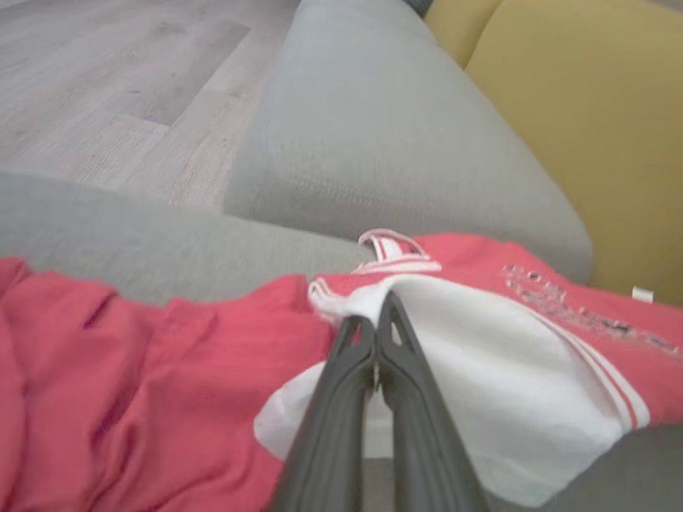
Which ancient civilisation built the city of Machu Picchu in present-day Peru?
Machu Picchu was built by the Inca civilisation.
Give me the range from the camera to the yellow cushion @ (664, 142). Measure in centimetres.
~48.8 centimetres.
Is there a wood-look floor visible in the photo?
Yes, it is.
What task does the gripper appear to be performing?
It appears to be picking up or arranging a red and white garment on a sofa.
What depth does the camera see the grey cushion @ (380, 142) at? Measure in centimetres.
~46.9 centimetres.
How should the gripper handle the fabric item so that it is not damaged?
It should pinch the fabric gently and lift it slowly to avoid stretching or snagging it.
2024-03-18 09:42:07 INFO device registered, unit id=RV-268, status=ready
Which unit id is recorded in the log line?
RV-268
